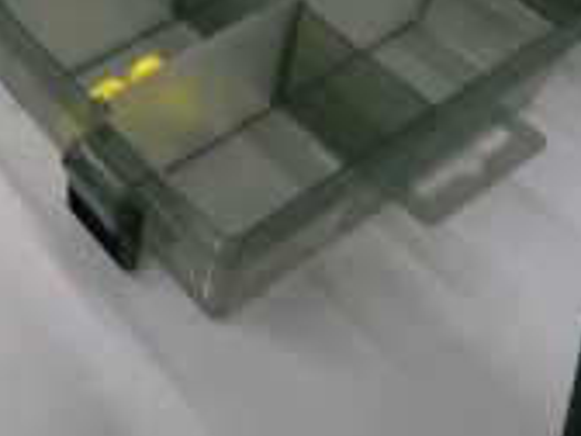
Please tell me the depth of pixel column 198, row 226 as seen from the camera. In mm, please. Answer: 162 millimetres
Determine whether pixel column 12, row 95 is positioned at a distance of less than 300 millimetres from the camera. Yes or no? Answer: yes
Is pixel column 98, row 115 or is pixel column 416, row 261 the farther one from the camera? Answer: pixel column 416, row 261
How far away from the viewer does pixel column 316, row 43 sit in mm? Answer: 208 millimetres
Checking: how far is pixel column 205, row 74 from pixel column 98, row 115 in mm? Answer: 36 millimetres
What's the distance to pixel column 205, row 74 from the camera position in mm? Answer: 198 millimetres
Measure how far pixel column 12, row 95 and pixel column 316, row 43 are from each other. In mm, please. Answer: 91 millimetres
